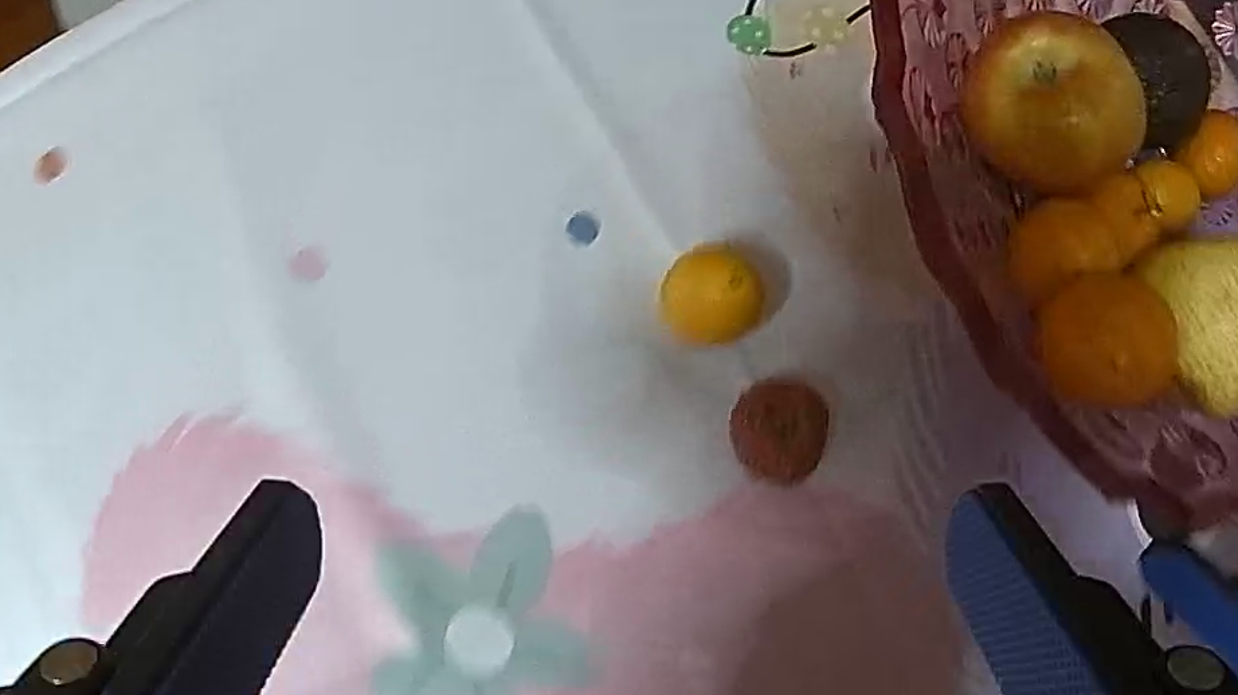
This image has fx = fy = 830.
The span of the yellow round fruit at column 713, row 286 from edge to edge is 3.1 centimeters.
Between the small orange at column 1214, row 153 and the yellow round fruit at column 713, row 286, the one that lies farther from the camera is the small orange.
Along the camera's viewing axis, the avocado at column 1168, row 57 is 26.6 centimeters out.
